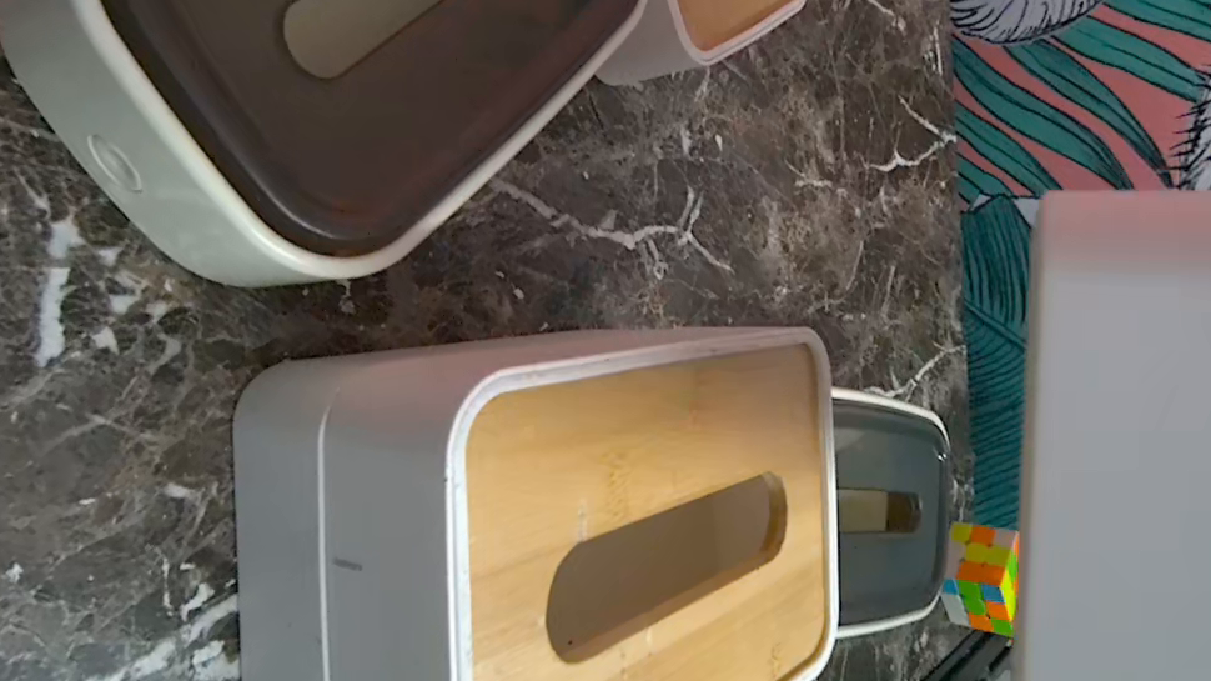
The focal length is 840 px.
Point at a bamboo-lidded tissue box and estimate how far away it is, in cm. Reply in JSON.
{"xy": [544, 572], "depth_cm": 21.8}
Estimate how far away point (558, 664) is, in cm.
22.1
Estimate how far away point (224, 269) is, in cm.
24.0
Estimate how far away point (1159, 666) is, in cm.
13.4
